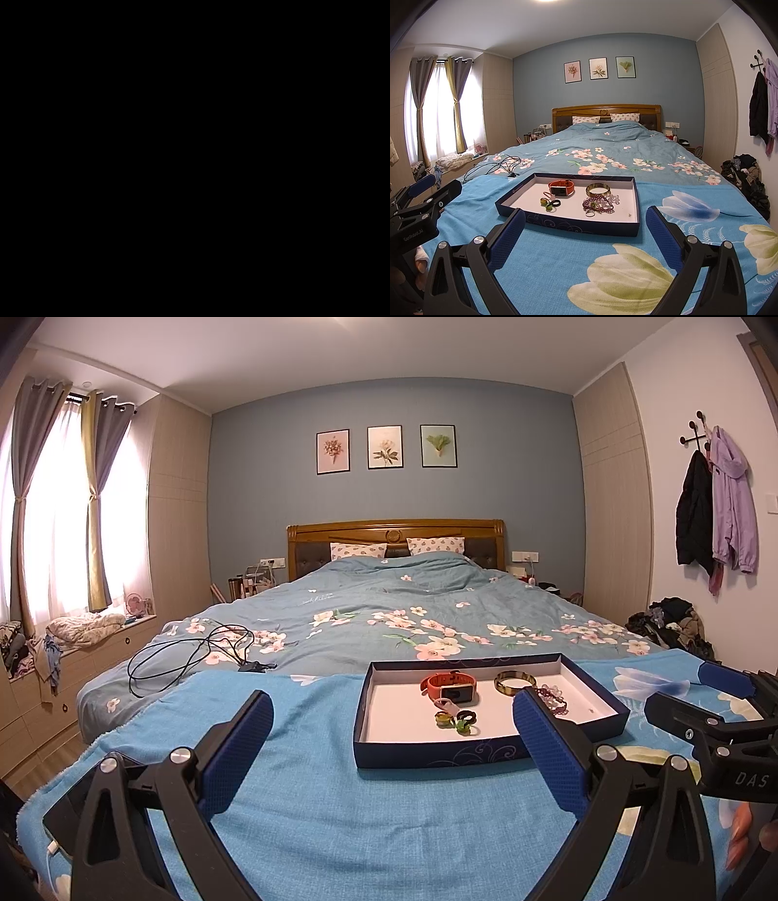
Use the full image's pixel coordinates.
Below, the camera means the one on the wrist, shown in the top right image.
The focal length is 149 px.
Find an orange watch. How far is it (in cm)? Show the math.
Position in the image: (562, 188)
Edge pixels: (549, 188), (574, 188)
Size in the image = 574 − 549 = 25 px
Real size ≈ 6.3 cm
Depth = focal length × real size / size in the image = 149 × 6.3 / 25 = 37.5 cm
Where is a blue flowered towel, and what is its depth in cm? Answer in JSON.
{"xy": [608, 271], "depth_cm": 16.5}
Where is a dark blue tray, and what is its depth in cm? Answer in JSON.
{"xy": [584, 227], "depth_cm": 23.8}
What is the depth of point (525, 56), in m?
2.243
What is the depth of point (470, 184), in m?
0.438
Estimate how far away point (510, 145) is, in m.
2.724
